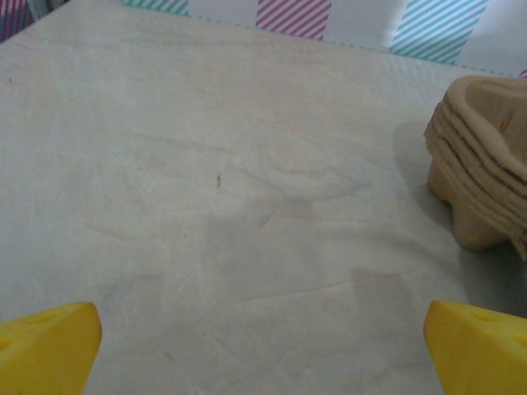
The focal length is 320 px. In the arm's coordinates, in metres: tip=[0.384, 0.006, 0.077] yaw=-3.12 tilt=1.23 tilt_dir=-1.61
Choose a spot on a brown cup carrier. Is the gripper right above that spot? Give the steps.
Brown cup carrier: pixel (476, 129)
Spot straight below the gripper: (240, 379)
Gap right in the image: about 0.110 m
Gap up in the image: about 0.099 m
Image right, in the arm's axes = (cos(yaw), sin(yaw)) = (cos(-3.12), sin(-3.12)) = (-1.000, -0.022)
Image up, in the arm's axes = (-sin(yaw), cos(yaw)) = (0.022, -1.000)
Move = gap right * image right + gap up * image up = 0.110 * (-1.000, -0.022) + 0.099 * (0.022, -1.000) = (-0.108, -0.101) m
New position = tip + move = (0.384, 0.006) + (-0.108, -0.101) = (0.276, -0.095) m
Length of the move = sqrt((-0.108)^2 + (-0.101)^2) = 0.148 m
Lined up (within 0.02 m)? 0.148 >= 0.02, so no
